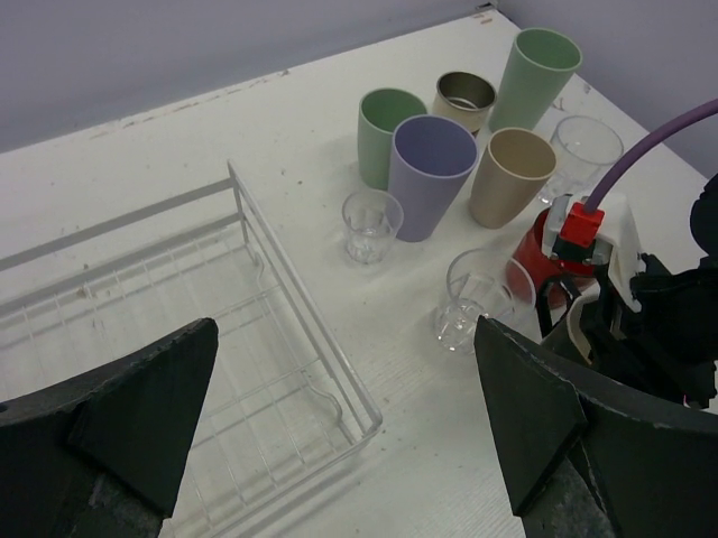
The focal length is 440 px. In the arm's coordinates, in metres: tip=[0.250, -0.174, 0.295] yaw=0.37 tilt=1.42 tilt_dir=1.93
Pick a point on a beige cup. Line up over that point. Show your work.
Beige cup: pixel (502, 174)
Spot straight below the gripper: (323, 469)
Offset right in the picture ≈ 0.171 m
Offset up in the picture ≈ 0.275 m
Picture right, in the arm's axes = (cos(yaw), sin(yaw)) = (cos(0.37), sin(0.37)) = (0.932, 0.362)
Picture up, in the arm's axes = (-sin(yaw), cos(yaw)) = (-0.362, 0.932)
Move = offset right × picture right + offset up × picture up = 0.171 × (0.932, 0.362) + 0.275 × (-0.362, 0.932) = (0.060, 0.318) m
Goal = tip + move = (0.250, -0.174) + (0.060, 0.318) = (0.310, 0.144) m
Distance to move = √(0.060² + 0.318²) = 0.324 m
Lined up before moving (within 0.02 m)? 0.324 ≥ 0.02, so no
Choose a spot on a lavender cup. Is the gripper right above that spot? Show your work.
Lavender cup: pixel (434, 151)
Spot straight below the gripper: (323, 469)
Offset right in the picture ≈ 0.104 m
Offset up in the picture ≈ 0.309 m
Picture right, in the arm's axes = (cos(yaw), sin(yaw)) = (cos(0.37), sin(0.37)) = (0.932, 0.362)
Picture up, in the arm's axes = (-sin(yaw), cos(yaw)) = (-0.362, 0.932)
Move = offset right × picture right + offset up × picture up = 0.104 × (0.932, 0.362) + 0.309 × (-0.362, 0.932) = (-0.015, 0.326) m
Goal = tip + move = (0.250, -0.174) + (-0.015, 0.326) = (0.235, 0.152) m
Distance to move = √((-0.015)² + 0.326²) = 0.326 m
Lined up (within 0.02 m)? 0.326 ≥ 0.02, so no
